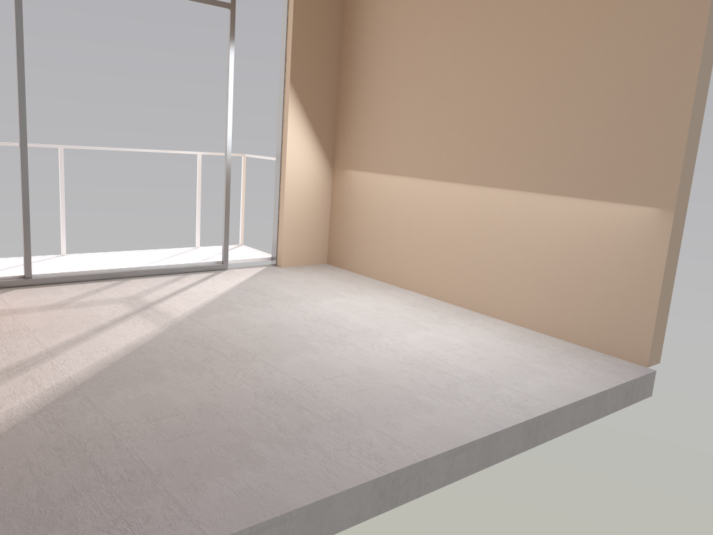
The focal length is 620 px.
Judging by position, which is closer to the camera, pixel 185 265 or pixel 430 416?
pixel 430 416

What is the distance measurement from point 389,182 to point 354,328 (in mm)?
1869

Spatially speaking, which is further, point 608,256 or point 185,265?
point 185,265

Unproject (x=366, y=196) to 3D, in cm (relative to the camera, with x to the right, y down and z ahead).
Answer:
(10, -69, 604)

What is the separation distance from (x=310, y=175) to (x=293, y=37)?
4.35 ft

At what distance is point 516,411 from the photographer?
3.18 meters

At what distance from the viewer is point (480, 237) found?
4.99 meters

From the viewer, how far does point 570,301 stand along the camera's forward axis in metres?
4.40

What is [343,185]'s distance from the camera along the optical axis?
248 inches

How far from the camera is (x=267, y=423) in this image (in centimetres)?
285

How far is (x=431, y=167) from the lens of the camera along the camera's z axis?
5349 millimetres

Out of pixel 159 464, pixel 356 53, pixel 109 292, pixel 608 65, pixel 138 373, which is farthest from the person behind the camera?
pixel 356 53

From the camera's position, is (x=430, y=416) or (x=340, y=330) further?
(x=340, y=330)

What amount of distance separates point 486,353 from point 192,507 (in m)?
2.38

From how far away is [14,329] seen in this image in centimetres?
388

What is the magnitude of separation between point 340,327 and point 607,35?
2650 millimetres

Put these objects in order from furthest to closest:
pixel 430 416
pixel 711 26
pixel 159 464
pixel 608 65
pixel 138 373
pixel 608 65 > pixel 711 26 > pixel 138 373 > pixel 430 416 > pixel 159 464

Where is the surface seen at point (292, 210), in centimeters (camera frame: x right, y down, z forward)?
(-64, -57, 621)

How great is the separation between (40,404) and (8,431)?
0.90 feet

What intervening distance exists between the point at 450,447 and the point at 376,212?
3471 millimetres

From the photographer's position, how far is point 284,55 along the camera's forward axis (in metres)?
5.92

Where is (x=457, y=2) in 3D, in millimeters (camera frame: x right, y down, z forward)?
(814, -2145, 4999)

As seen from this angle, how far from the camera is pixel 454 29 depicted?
198 inches
